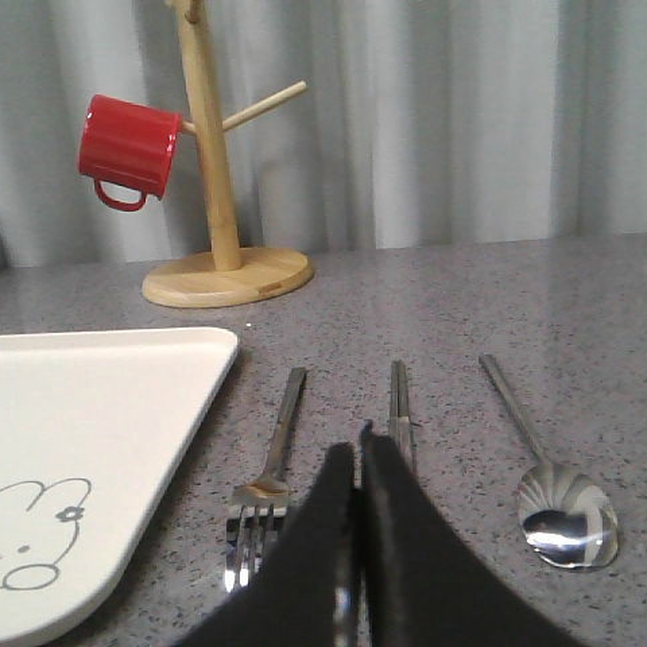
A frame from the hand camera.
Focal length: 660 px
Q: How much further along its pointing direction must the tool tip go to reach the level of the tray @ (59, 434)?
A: 8.2 inches
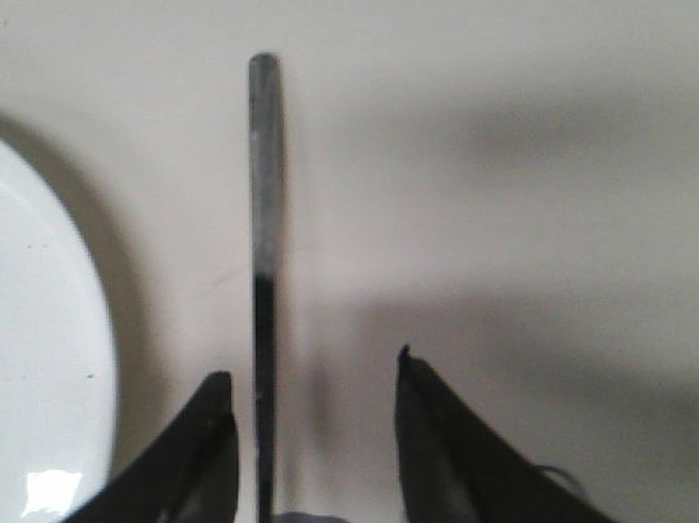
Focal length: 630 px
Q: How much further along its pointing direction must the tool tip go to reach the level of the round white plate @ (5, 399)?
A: 2.4 inches
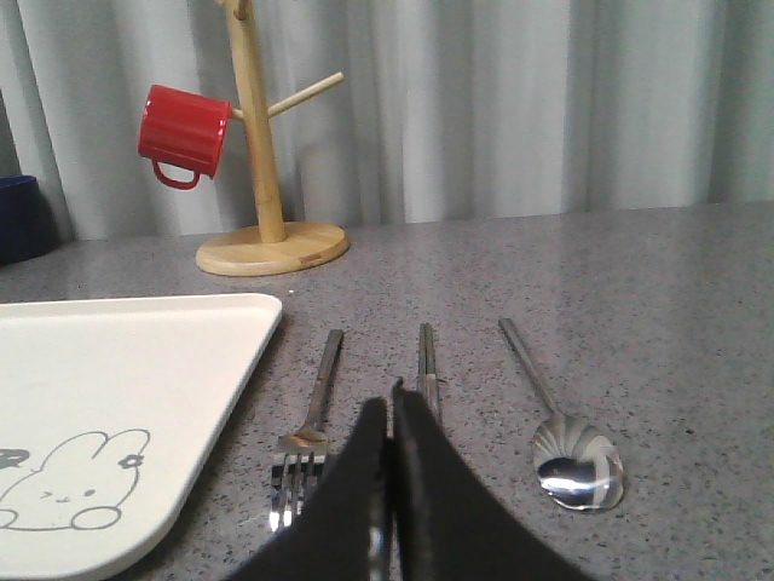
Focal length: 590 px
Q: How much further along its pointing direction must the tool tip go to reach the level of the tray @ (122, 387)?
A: 8.3 inches
